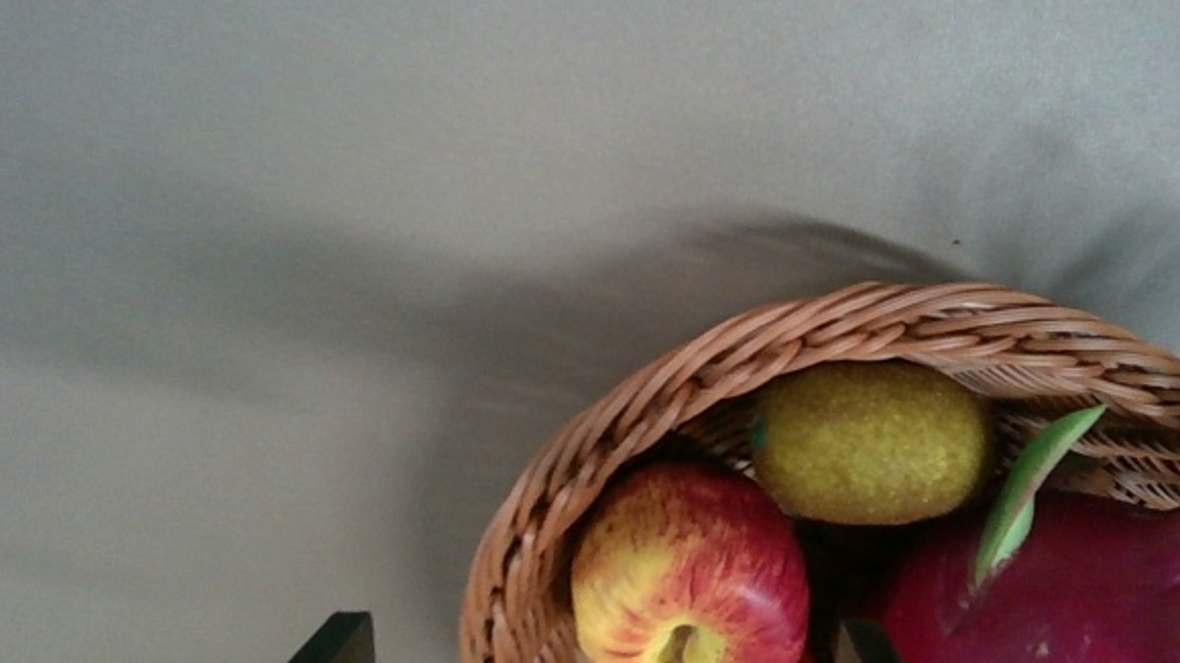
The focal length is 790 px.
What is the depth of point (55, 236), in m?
0.238
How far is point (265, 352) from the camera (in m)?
0.256
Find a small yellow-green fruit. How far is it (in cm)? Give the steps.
Position in the image: (871, 442)
Endpoints: (749, 444), (993, 444)
Span in pixels = 993 - 749 = 244 px
True span: about 6.6 cm
Distance = focal length * true span / span in pixels = 790 * 6.6 / 244 = 21.4 cm
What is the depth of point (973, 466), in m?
0.210
